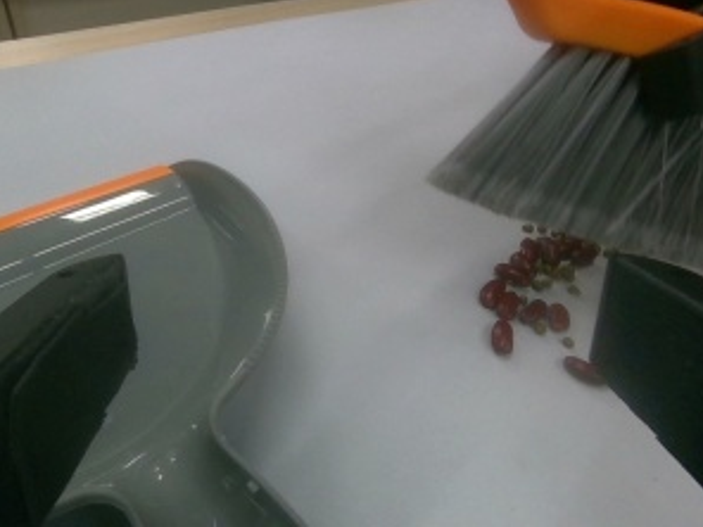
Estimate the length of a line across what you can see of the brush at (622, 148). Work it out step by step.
True span: about 7.5 cm
Opposite edges: (605, 244), (650, 3)
Span in pixels = sqrt((650 - 605)^2 + (244 - 3)^2) = 245 px
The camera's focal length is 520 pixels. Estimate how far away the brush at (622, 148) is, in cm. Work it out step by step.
Depth = focal length * true span / span in pixels = 520 * 7.5 / 245 = 15.9 cm
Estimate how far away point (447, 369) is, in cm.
19.0
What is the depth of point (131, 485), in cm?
14.6
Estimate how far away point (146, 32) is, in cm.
45.0
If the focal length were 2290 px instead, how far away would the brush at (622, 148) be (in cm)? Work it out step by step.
Depth = focal length * true span / span in pixels = 2290 * 7.5 / 245 = 70.1 cm
